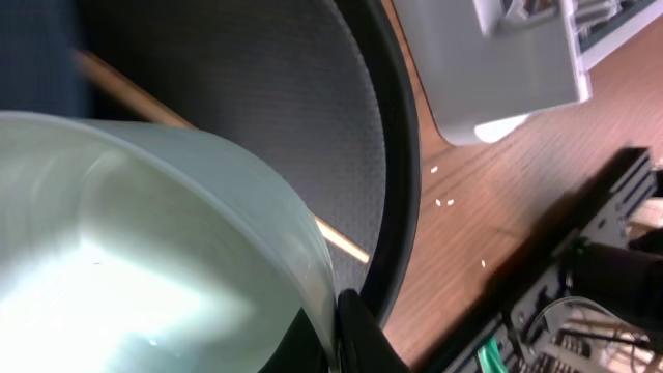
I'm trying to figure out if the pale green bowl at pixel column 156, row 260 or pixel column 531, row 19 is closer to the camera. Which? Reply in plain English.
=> The pale green bowl at pixel column 156, row 260 is the nearer one.
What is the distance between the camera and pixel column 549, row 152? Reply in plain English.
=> Roughly 33.4 cm.
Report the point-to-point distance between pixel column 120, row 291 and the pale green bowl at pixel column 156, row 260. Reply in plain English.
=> My estimate is 1.6 cm.
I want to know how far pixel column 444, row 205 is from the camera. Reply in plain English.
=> That's 27.2 cm.
